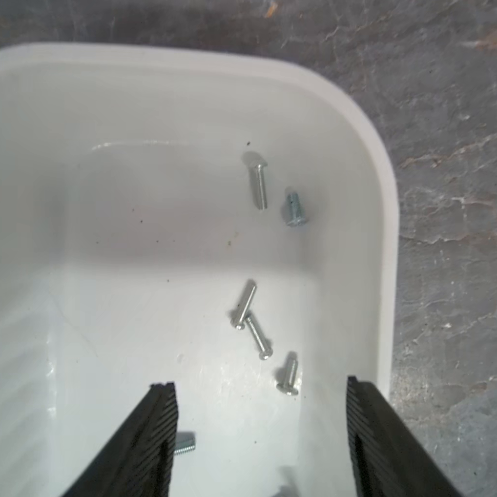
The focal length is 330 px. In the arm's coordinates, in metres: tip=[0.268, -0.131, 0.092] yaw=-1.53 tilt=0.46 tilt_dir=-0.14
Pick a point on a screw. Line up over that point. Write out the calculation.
Screw: pixel (250, 319)
Where the gripper would land: (243, 322)
Offset right in the picture ≈ 0.004 m
Offset up in the picture ≈ 0.001 m
Picture right, in the arm's axes = (cos(yaw), sin(yaw)) = (cos(-1.53), sin(-1.53)) = (0.041, -0.999)
Picture up, in the arm's axes = (-sin(yaw), cos(yaw)) = (0.999, 0.041)
Move = offset right · picture right + offset up · picture up = 0.004 · (0.041, -0.999) + 0.001 · (0.999, 0.041) = (0.001, -0.004) m
Goal = tip + move = (0.268, -0.131) + (0.001, -0.004) = (0.269, -0.135) m
Distance to move = √(0.001² + (-0.004)²) = 0.004 m
Lined up already (within 0.02 m)? 0.004 < 0.02, so yes
